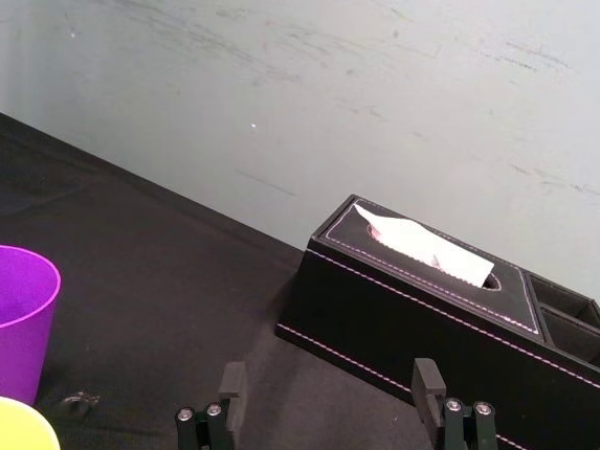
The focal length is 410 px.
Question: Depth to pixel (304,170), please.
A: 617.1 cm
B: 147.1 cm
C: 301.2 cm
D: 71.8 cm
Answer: D

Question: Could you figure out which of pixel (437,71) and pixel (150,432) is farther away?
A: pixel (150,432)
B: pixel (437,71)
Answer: B

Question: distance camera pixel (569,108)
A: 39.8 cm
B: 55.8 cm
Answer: B

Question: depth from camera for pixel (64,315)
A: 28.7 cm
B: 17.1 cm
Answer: A

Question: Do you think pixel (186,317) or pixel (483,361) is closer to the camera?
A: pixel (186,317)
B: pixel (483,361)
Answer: B

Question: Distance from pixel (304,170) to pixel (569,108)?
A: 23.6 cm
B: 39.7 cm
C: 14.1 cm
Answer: B

